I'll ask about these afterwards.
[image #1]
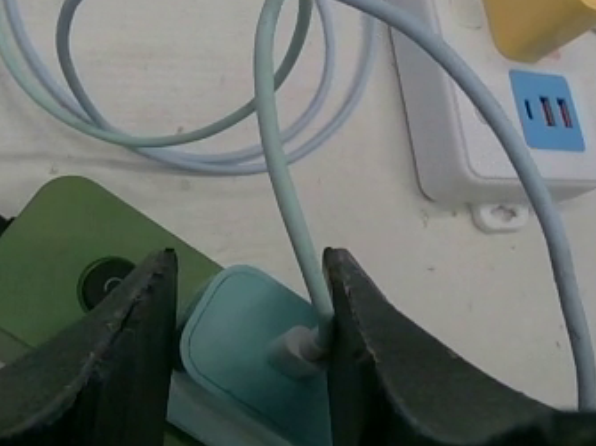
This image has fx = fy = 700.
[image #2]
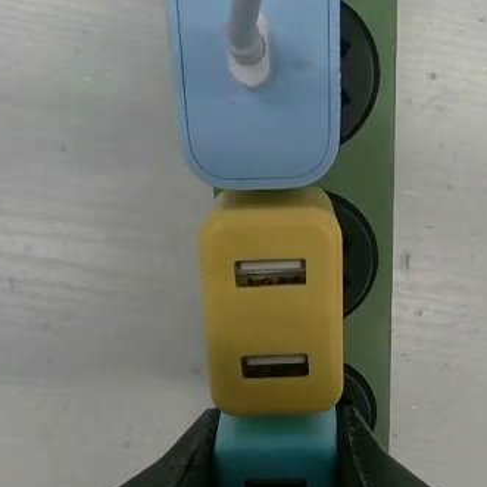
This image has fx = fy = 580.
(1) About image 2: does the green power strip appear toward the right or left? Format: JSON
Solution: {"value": "right"}
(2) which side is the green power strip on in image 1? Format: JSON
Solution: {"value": "left"}
